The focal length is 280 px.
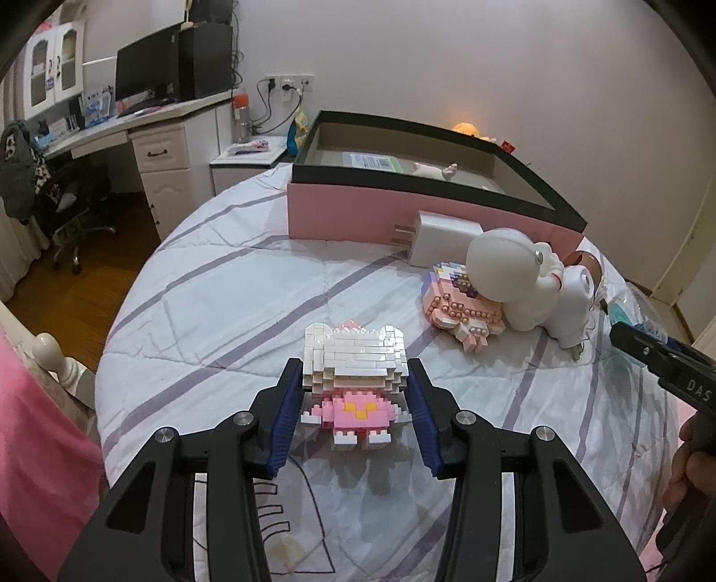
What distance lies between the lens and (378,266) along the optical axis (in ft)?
0.62

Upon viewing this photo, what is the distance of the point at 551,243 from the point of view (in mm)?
210

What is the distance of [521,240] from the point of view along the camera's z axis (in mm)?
124

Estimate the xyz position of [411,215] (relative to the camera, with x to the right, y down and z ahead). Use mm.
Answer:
(43, -57, 191)

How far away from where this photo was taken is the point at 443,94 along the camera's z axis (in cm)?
100.9

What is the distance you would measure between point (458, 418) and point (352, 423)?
0.04 m

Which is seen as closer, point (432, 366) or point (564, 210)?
point (432, 366)

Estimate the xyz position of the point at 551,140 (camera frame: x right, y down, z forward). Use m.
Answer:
(1.099, -0.843, 1.033)

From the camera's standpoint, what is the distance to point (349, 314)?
0.16 meters

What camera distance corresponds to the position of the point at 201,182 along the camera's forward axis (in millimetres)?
969

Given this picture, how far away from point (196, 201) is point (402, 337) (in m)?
1.16

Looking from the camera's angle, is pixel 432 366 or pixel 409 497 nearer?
pixel 409 497

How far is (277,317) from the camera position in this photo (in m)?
0.15

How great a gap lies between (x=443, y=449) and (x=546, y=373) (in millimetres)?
128

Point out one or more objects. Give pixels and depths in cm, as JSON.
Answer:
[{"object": "striped quilt", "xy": [224, 314], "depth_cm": 14.5}, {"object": "pink box", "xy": [358, 215], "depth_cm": 19.2}]

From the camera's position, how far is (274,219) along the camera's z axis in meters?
0.22

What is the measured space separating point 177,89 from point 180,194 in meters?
0.49
